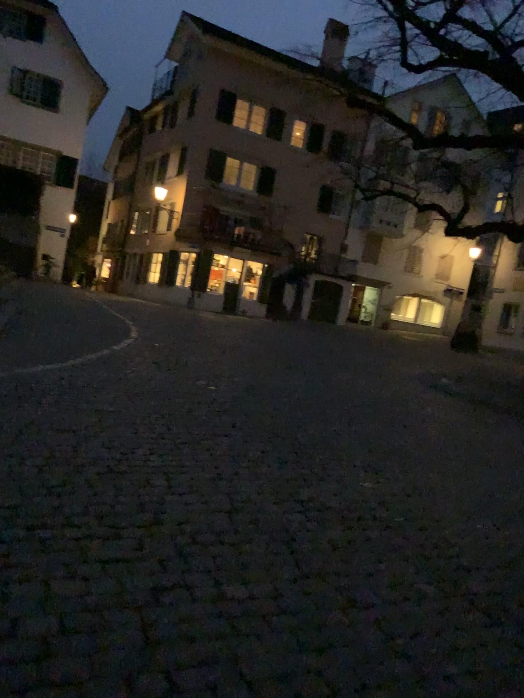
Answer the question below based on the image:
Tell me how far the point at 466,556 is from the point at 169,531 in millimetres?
1725

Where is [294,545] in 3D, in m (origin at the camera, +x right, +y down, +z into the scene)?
(0.18, 1.08, 3.05)

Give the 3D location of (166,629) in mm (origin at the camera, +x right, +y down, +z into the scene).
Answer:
(-349, 1064, 2127)

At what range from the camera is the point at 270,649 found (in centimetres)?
211

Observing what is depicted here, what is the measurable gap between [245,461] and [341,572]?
1667 mm

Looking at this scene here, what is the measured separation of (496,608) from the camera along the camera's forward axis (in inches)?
108

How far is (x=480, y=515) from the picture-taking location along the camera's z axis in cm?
412

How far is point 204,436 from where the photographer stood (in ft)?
16.1

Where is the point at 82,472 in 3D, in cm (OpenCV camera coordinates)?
(-110, 80, 354)

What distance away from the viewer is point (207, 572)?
259 centimetres

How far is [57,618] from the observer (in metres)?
2.06

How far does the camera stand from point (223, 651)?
6.73 feet

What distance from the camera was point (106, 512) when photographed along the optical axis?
3.02 meters

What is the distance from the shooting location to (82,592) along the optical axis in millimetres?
2252

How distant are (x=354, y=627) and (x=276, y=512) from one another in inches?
45.5
